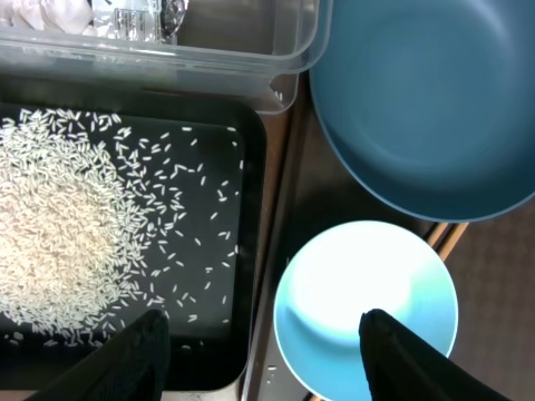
What's the distance to the rice seen at (38, 233) from the camera position?
A. 0.499 m
B. 0.122 m
C. 0.247 m
D. 1.008 m
C
Before approaching the black tray seen at (210, 341), how far must I move horizontally and vertically to be lined up?
A. 0.039 m to the right, then 0.142 m down
B. 0.039 m to the right, then 0.142 m up
C. 0.039 m to the left, then 0.142 m up
D. 0.039 m to the left, then 0.142 m down
D
How much does the wrist need to advance for the fingertips to be even with the black tray seen at (210, 341)?
A. 0.075 m
B. 0.127 m
C. 0.045 m
D. 0.215 m
B
